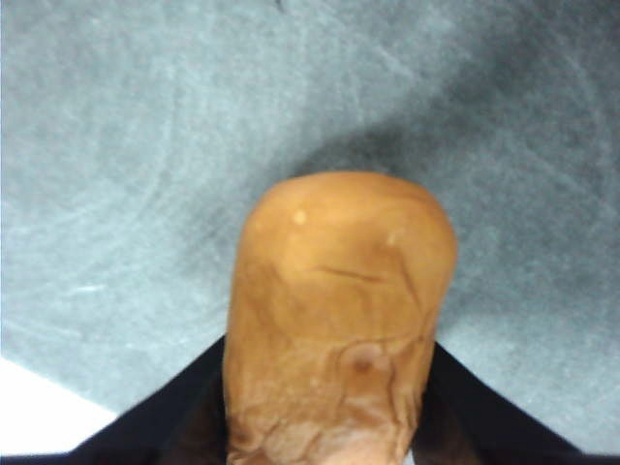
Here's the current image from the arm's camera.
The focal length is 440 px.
Is the orange-brown potato @ (339, 301) more distant from the camera than 5.4 centimeters? Return JSON. -> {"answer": true}
